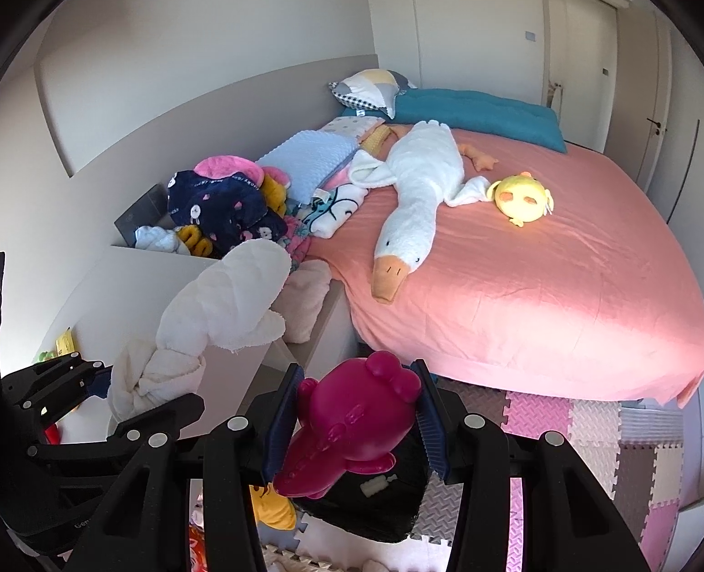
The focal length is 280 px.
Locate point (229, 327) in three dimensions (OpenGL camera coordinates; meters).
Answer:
(-0.067, -0.022, -0.142)

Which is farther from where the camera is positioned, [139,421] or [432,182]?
[432,182]

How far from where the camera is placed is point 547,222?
0.75 m

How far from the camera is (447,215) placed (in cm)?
80.6

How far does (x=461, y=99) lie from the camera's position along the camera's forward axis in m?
1.32

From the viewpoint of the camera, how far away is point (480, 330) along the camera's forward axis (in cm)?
67.4

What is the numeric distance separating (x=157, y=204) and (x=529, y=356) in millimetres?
1139

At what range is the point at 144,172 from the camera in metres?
0.56

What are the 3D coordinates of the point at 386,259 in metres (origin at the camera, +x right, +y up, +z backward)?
(0.079, 0.061, -0.645)

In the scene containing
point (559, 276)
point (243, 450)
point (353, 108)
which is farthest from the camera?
point (353, 108)

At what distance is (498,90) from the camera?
6.058 ft

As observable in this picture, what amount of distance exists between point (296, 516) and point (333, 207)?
1.00 m

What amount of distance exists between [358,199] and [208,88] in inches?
25.88

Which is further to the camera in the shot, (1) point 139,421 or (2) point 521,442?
(1) point 139,421

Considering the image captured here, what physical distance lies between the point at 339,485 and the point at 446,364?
0.52m

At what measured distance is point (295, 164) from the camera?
2.704ft

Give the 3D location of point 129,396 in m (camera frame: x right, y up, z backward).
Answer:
(-0.114, -0.054, -0.101)

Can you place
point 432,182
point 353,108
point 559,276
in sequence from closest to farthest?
point 559,276, point 432,182, point 353,108

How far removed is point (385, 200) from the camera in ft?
2.91

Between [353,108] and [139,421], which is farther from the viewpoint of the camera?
[353,108]

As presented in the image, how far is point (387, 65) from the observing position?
201.3cm

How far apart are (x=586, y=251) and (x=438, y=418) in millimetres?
928

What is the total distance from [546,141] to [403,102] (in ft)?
2.93
